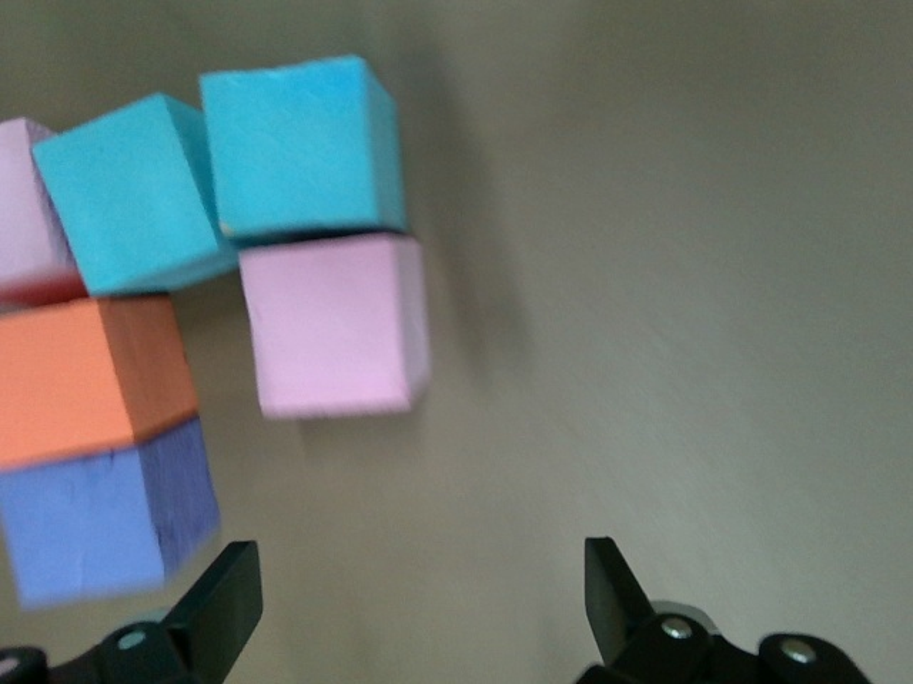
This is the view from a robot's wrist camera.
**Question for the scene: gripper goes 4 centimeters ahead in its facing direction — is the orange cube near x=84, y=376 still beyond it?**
Yep

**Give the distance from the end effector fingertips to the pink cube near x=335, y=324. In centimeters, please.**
8.9 centimeters

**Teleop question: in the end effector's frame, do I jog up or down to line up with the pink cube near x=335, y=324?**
Up

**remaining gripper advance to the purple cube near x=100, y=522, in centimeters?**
6.5 centimeters

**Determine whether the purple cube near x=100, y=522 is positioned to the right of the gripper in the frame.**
Nope

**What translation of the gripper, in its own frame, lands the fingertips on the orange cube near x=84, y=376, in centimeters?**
Left by 14.0 centimeters, up by 4.0 centimeters, forward by 6.3 centimeters

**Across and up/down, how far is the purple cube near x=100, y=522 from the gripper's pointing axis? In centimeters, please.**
Left by 14.0 centimeters, down by 2.3 centimeters

